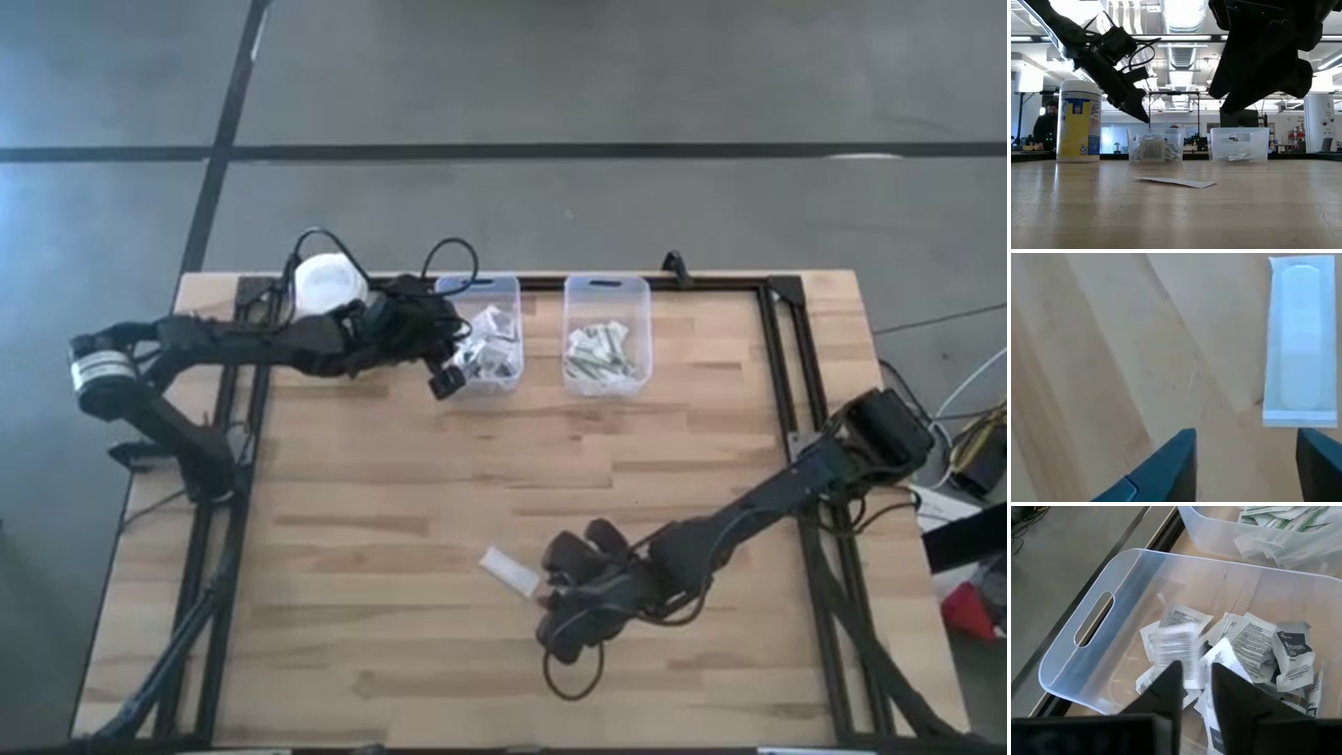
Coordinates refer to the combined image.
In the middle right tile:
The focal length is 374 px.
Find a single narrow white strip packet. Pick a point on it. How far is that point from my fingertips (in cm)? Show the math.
Where the fingertips would meet: pixel (1255, 448), depth: about 10.9 cm
Single narrow white strip packet: pixel (1301, 342), depth: about 18.5 cm
Ahead = object depth - fingertip depth = 18.5 - 10.9 = 7.6 cm
Right of the fingertips: about 3.0 cm
Down from the fingertips: about -4.0 cm
Total distance = sqrt(ahead^2 + right^2 + down^2) = sqrt(7.6^2 + 3.0^2 + (-4.0)^2) = 9.1 cm
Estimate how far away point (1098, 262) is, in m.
0.235
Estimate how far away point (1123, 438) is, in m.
0.201
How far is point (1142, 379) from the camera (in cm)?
20.6
